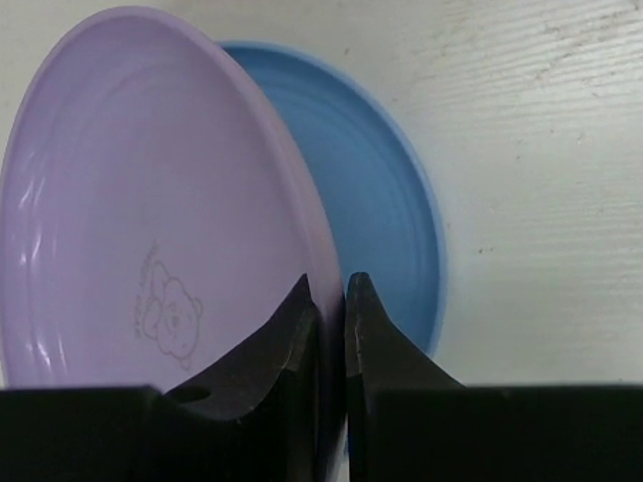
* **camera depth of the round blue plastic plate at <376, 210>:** 24 cm.
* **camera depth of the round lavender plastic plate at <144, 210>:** 20 cm.
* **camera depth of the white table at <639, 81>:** 21 cm.
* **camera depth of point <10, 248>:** 23 cm.
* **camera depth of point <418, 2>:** 24 cm.
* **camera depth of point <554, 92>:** 22 cm.
